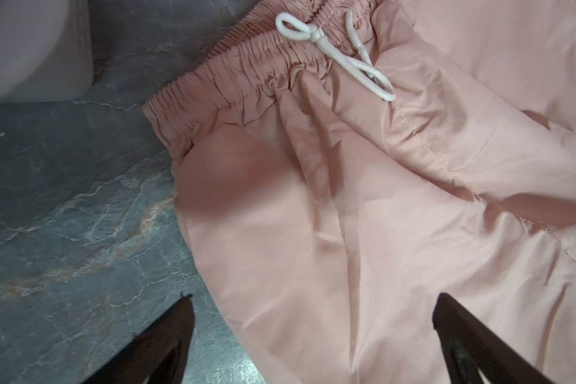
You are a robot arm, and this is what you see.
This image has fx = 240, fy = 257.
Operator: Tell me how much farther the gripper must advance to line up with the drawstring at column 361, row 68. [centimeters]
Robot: around 12.7 cm
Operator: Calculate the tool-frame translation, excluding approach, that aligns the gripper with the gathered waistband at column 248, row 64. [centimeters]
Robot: left by 4.3 cm, then up by 7.3 cm
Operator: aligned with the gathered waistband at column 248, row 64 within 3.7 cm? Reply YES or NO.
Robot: NO
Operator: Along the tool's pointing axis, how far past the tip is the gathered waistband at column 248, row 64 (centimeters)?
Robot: around 12.0 cm
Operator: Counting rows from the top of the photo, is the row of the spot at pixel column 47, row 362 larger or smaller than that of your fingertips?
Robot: larger
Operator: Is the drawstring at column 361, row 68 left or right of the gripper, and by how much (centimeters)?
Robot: right by 3.7 cm
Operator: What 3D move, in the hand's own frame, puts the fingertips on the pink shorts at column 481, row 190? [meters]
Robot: right by 0.166 m, then down by 0.036 m, then forward by 0.141 m
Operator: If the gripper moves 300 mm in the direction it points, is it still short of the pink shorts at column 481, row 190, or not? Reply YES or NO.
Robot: NO
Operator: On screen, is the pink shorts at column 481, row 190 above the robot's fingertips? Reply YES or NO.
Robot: YES
